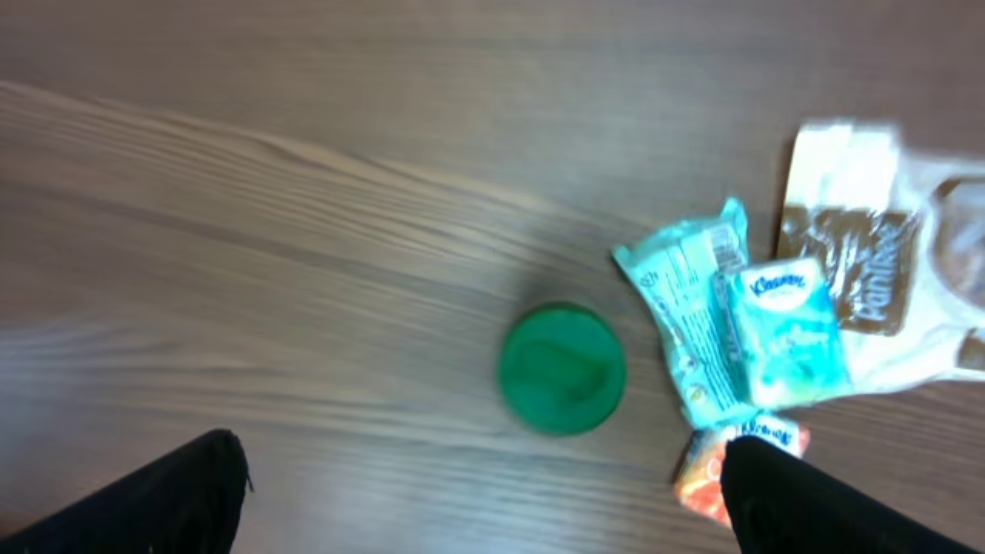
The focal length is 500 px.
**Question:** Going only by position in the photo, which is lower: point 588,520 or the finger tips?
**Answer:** point 588,520

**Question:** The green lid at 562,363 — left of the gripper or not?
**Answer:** no

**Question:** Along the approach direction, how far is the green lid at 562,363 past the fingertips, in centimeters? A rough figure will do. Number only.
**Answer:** 14

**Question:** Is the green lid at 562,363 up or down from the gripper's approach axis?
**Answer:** down

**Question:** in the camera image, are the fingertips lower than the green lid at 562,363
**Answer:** yes

